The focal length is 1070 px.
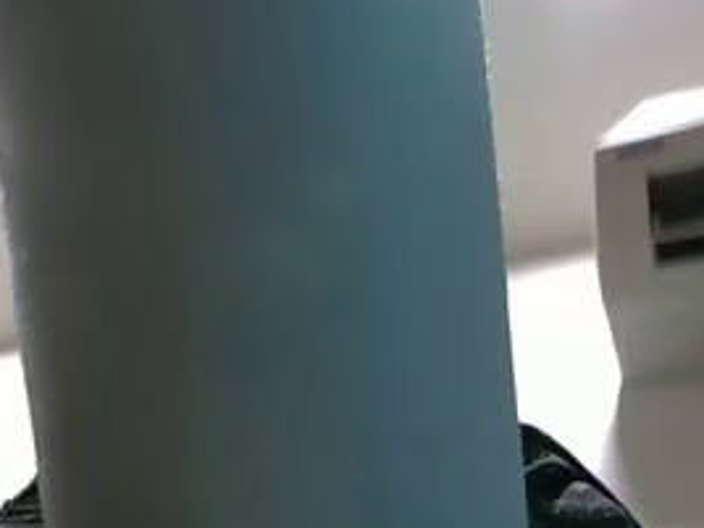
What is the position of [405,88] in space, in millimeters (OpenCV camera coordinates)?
(3, -9, 60)

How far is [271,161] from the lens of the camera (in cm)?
5.7

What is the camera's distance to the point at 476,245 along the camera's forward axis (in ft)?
0.205

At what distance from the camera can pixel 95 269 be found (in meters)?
0.058

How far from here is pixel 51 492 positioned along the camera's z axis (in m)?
0.063

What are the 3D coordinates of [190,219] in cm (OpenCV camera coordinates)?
(-0.9, -0.2, 5.7)

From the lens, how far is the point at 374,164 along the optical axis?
0.192 feet

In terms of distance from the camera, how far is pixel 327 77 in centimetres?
5.8

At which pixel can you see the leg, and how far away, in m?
[248,345], 0.057 m

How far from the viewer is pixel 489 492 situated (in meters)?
0.062

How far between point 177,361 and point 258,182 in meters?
0.011

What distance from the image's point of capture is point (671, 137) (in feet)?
1.937

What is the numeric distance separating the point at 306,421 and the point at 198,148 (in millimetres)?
16
